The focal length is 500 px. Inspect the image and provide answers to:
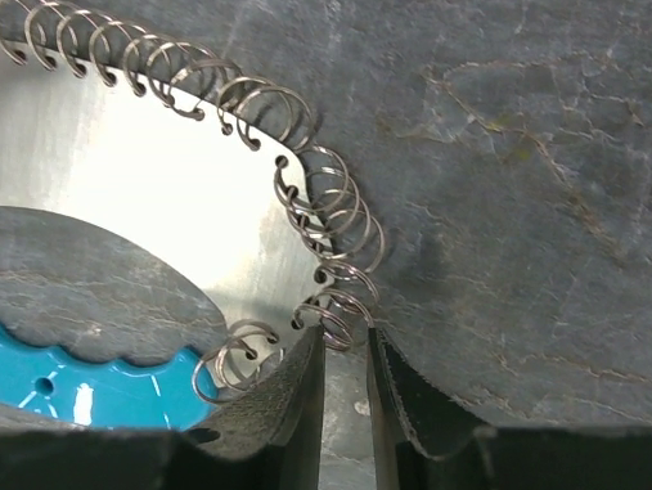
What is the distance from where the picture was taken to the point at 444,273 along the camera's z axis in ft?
0.526

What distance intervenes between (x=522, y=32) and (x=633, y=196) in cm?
6.0

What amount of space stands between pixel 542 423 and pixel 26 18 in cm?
21.0

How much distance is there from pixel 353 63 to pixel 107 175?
0.280 feet

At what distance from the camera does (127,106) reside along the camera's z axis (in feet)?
0.528

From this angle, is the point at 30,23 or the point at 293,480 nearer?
the point at 293,480

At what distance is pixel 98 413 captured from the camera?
178 mm

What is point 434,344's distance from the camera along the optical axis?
165 millimetres

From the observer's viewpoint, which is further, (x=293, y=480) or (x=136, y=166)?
(x=136, y=166)

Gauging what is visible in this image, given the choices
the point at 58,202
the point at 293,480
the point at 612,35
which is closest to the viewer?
the point at 293,480

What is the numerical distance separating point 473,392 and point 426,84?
4.00 inches

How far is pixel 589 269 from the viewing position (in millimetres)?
156

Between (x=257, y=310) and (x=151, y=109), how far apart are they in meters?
0.071

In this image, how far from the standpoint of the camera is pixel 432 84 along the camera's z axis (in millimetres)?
151

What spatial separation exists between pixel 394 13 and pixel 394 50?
0.41 inches

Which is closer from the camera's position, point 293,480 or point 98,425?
point 293,480

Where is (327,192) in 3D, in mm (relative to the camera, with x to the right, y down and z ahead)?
(1, -16, 159)

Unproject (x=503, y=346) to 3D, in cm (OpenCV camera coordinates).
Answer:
(5.9, 3.4, 16.3)

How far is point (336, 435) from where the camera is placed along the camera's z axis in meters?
0.174

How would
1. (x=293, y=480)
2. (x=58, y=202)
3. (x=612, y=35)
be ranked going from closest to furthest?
(x=293, y=480)
(x=612, y=35)
(x=58, y=202)

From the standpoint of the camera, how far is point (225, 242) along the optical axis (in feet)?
0.543

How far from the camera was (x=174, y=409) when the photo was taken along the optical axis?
0.577 ft

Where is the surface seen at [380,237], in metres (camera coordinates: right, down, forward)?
(0.017, -0.002, 0.160)
